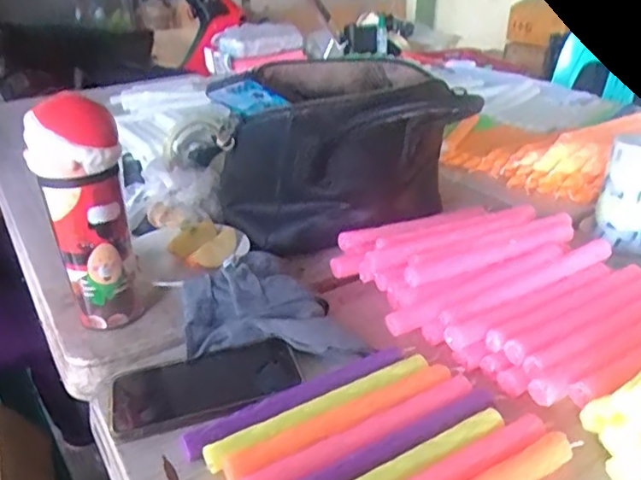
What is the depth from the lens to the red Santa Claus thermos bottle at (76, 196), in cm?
58.9
